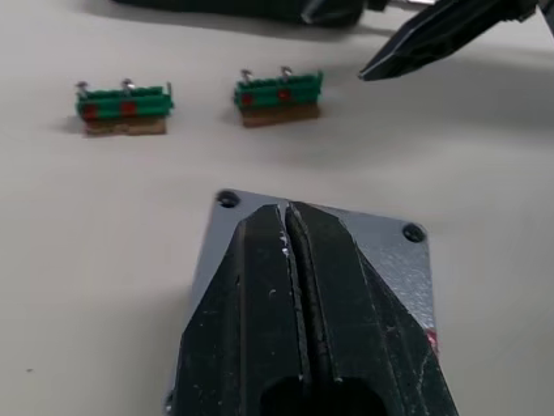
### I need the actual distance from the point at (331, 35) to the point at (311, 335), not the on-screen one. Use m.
0.299m

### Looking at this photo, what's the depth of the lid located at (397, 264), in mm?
152mm

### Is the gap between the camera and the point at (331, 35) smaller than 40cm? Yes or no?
Yes

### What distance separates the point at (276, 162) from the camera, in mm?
259mm

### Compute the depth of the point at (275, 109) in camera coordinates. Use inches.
11.1in

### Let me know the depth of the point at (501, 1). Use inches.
9.4in

